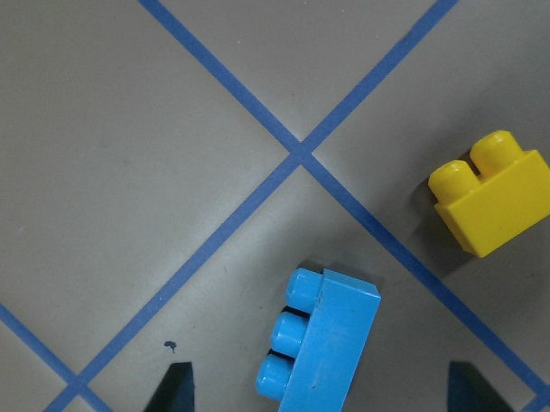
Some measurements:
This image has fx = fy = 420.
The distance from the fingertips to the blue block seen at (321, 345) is 4.1 inches.
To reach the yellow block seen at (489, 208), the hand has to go right.
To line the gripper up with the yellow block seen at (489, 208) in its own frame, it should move 4.1 inches to the right and 2.1 inches up.
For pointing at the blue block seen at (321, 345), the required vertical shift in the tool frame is down.
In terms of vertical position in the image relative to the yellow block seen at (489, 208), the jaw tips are further down.
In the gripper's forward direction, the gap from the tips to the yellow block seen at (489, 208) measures 3.8 inches.
